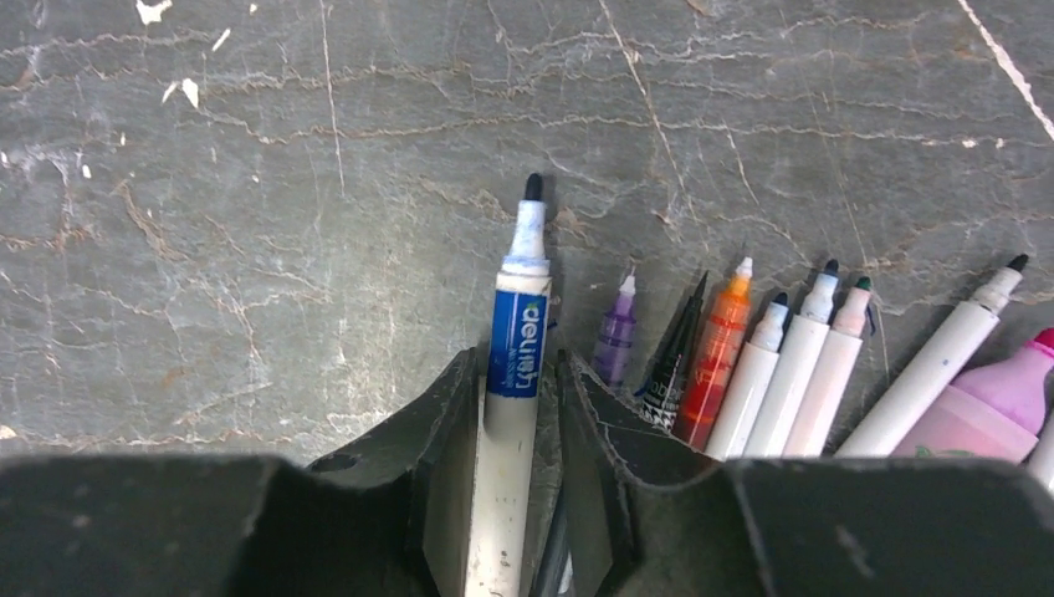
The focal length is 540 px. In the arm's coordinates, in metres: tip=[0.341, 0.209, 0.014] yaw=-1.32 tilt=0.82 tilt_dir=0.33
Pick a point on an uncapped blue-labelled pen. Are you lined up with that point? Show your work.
Uncapped blue-labelled pen: pixel (517, 330)
Spot straight below the gripper: (518, 360)
Gap right in the picture ≈ 0.002 m
Gap up in the picture ≈ 0.010 m
Picture right, in the arm's axes = (cos(yaw), sin(yaw)) = (cos(-1.32), sin(-1.32)) = (0.248, -0.969)
Picture up, in the arm's axes = (-sin(yaw), cos(yaw)) = (0.969, 0.248)
Move = gap right × picture right + gap up × picture up = 0.002 × (0.248, -0.969) + 0.010 × (0.969, 0.248) = (0.010, 0.001) m
Target = tip + move = (0.341, 0.209) + (0.010, 0.001) = (0.351, 0.210) m
Distance to move = √(0.010² + 0.001²) = 0.010 m
Lined up (within 0.02 m)? 0.010 < 0.02, so yes
